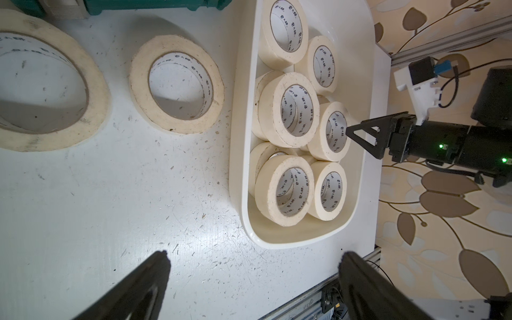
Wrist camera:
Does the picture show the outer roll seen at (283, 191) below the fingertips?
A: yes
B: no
B

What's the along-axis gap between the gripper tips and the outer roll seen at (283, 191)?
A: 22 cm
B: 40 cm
A

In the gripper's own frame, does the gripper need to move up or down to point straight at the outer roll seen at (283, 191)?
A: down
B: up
A

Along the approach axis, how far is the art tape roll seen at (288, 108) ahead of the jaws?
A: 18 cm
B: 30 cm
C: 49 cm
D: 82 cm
B

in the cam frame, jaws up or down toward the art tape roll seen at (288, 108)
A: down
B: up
B

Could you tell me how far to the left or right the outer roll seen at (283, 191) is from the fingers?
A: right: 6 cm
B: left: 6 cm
A

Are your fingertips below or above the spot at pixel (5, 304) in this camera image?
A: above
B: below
A

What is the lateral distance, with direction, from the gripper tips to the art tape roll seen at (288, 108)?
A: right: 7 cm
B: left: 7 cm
A

